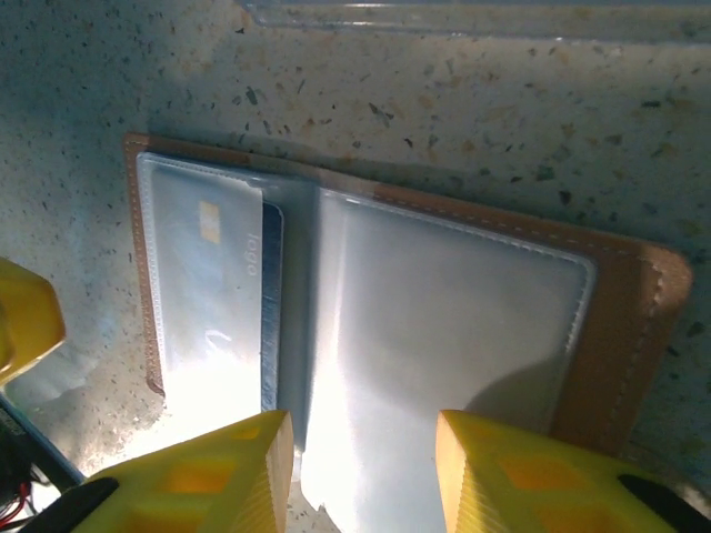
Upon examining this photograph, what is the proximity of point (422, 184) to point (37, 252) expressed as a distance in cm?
23.1

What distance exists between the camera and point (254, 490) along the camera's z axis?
0.211 feet

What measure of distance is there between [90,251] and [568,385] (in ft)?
0.650

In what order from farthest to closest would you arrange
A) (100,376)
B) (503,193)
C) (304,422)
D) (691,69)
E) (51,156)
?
(100,376)
(51,156)
(304,422)
(503,193)
(691,69)

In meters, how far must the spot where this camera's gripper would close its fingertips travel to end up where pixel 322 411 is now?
0.028

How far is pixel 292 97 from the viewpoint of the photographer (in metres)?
0.107

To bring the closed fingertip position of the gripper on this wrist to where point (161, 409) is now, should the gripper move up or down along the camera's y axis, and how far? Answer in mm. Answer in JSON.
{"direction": "down", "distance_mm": 28}

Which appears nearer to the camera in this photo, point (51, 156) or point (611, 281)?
point (611, 281)

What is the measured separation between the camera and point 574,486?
62mm

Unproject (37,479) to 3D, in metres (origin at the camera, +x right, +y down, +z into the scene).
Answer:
(-0.255, 0.166, 0.344)

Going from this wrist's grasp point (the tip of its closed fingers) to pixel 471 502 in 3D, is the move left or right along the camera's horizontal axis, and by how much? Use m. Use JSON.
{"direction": "right", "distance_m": 0.016}

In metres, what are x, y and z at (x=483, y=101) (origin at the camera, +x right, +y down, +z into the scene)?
(0.024, -0.032, 0.082)

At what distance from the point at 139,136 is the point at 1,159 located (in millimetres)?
133

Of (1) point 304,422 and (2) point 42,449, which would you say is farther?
(2) point 42,449

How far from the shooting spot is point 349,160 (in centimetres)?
10.3

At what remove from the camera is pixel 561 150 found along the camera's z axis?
0.077 metres

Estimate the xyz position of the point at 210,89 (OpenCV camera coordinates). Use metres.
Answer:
(-0.042, -0.052, 0.123)

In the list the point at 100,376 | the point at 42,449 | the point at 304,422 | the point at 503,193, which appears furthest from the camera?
the point at 42,449

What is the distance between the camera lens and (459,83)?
84 millimetres

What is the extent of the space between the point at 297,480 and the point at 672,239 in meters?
0.125

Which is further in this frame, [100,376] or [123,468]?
[100,376]

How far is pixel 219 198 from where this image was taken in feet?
0.372

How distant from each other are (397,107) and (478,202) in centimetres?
2.7

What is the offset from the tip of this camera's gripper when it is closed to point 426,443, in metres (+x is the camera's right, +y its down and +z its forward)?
(0.014, 0.005, 0.006)

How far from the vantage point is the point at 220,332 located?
12.8cm

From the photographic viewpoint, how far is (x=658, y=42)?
6.6 centimetres

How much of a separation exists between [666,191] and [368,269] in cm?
5.6
